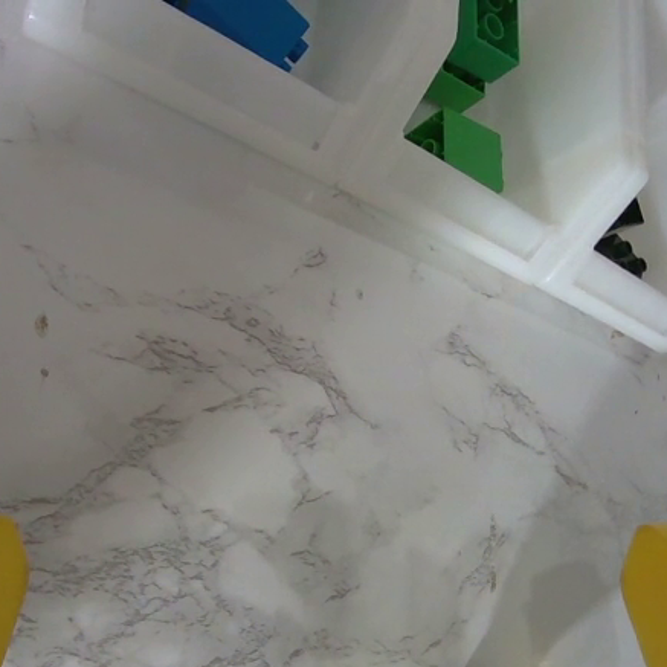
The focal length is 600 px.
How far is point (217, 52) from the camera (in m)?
0.202
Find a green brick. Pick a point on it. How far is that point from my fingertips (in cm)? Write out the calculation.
Where the fingertips would meet: at (323, 550), depth ≈ 9.5 cm
Green brick: at (449, 136), depth ≈ 27.4 cm
Ahead = object depth - fingertip depth = 27.4 - 9.5 = 17.9 cm
Right of the fingertips ≈ 6.0 cm
Down from the fingertips ≈ -13.4 cm
Total distance = √(ahead² + right² + down²) = √(17.9² + 6.0² + (-13.4)²) = 23.2 cm
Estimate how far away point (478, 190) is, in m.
0.259
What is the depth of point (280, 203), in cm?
25.9
